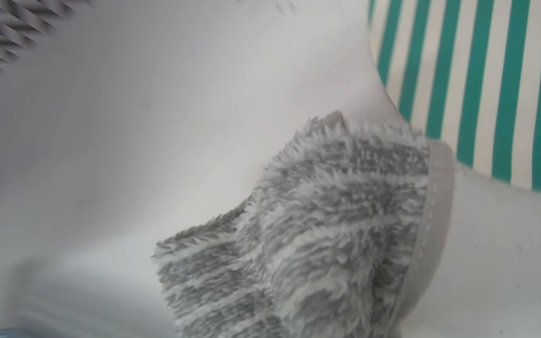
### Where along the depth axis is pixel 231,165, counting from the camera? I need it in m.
0.21 meters

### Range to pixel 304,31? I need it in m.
0.21 meters

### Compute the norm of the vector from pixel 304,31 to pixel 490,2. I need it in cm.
12 centimeters

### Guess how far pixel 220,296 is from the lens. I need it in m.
0.11 meters

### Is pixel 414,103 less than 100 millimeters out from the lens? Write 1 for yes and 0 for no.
0

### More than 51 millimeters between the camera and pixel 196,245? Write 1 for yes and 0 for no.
1

